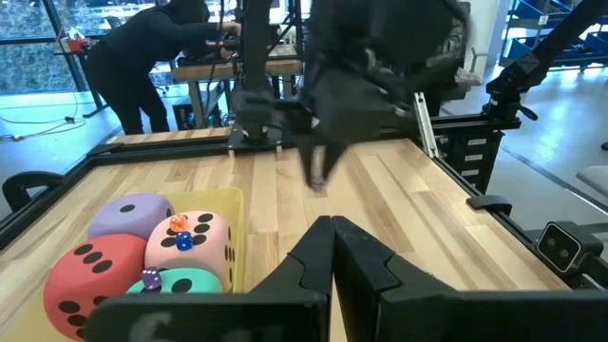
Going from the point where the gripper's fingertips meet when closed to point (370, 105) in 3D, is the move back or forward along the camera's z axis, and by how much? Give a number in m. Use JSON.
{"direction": "forward", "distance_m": 0.126}

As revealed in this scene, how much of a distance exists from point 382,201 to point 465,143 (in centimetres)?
37.2

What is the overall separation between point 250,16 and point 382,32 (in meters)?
0.38

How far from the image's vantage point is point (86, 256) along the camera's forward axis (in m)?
0.30

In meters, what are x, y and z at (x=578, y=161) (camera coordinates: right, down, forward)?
(2.087, -0.091, 2.336)

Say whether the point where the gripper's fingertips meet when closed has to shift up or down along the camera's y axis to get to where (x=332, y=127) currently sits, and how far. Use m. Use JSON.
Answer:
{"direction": "up", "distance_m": 0.056}

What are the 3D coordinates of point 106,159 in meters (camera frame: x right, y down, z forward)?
(-0.446, -0.033, 0.685)

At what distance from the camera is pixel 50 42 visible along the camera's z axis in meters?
3.79

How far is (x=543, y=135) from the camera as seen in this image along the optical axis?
2.82 metres

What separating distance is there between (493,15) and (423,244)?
4235 millimetres

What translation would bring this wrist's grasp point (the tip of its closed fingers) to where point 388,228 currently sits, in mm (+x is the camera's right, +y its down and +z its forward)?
(109, 60, 336)

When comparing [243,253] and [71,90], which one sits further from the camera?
[71,90]

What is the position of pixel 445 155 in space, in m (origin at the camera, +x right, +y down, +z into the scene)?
(0.340, -0.045, 0.750)

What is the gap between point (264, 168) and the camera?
63.1cm

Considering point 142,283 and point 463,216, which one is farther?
point 463,216

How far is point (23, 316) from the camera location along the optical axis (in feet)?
1.12

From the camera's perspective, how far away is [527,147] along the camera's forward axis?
8.518 ft

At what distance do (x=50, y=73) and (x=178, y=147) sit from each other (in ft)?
15.13

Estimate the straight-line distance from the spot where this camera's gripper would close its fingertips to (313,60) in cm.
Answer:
19.6

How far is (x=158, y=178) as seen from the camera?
62.0 centimetres

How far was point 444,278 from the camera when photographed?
360 millimetres

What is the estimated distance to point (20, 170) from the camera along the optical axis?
2578 mm

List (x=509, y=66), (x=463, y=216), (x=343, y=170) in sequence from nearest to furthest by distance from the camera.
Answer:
(x=463, y=216)
(x=343, y=170)
(x=509, y=66)

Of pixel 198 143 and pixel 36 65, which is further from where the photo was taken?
pixel 36 65

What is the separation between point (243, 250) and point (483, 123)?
0.64m

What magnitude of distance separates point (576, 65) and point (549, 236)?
17.517 feet

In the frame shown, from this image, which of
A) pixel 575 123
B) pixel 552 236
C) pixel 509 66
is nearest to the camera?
pixel 552 236
